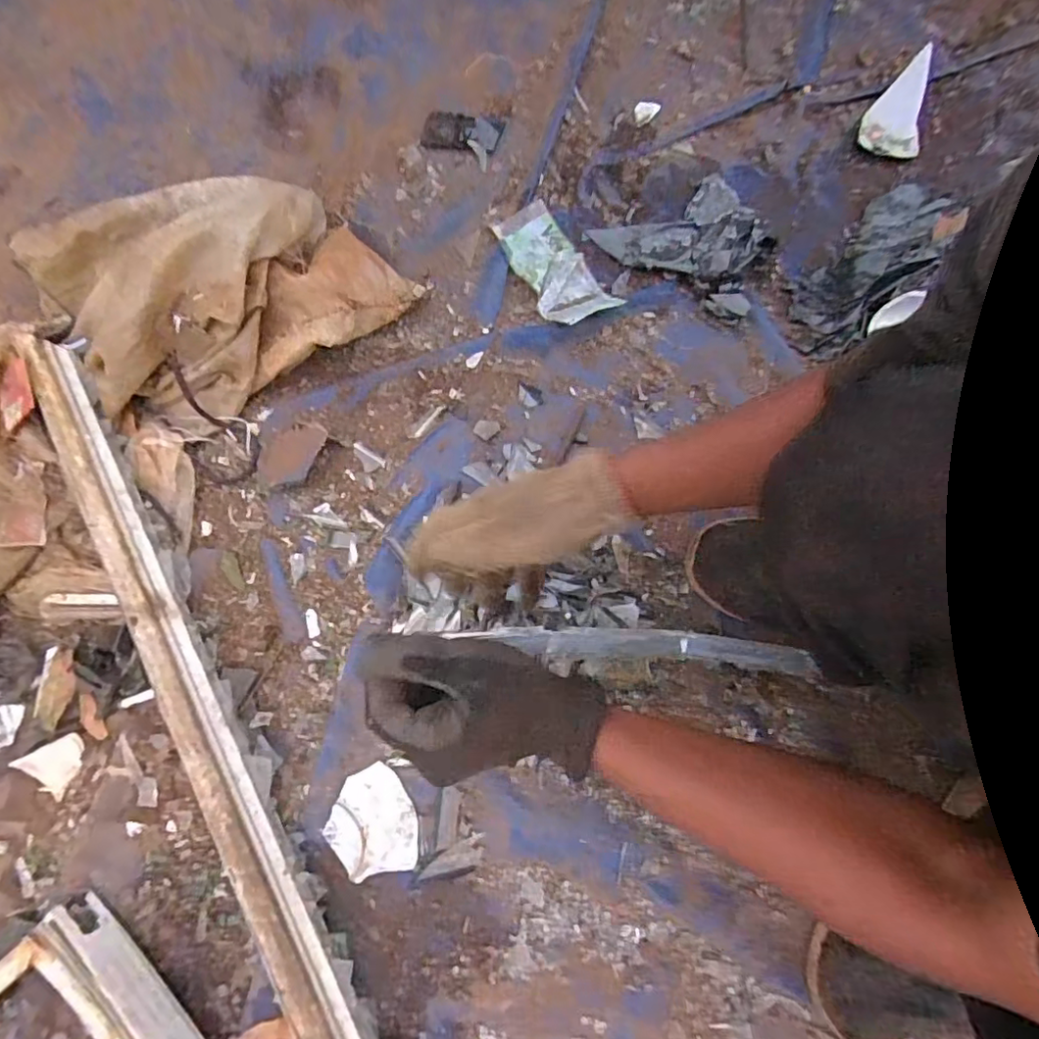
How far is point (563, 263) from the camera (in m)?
0.648
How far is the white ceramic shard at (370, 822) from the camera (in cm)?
53.1
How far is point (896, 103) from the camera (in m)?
0.707
